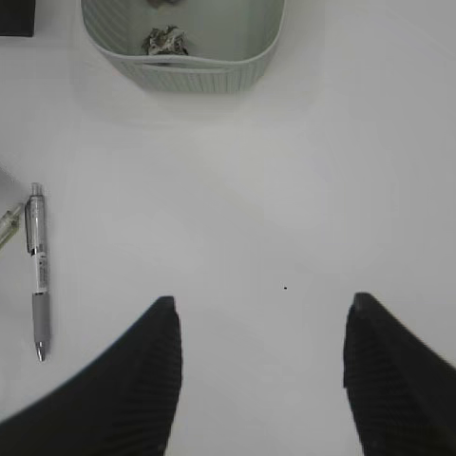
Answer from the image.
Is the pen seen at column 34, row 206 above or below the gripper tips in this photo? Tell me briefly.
The pen seen at column 34, row 206 appears above the gripper tips in the photo.
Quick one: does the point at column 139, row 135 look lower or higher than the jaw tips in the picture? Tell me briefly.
In the picture, the point at column 139, row 135 appears higher than the jaw tips.
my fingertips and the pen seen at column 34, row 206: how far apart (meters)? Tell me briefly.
About 0.35 meters straight-line.
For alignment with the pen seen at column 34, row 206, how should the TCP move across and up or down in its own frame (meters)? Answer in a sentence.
Move the gripper 0.19 meters to the left and 0.09 meters down.
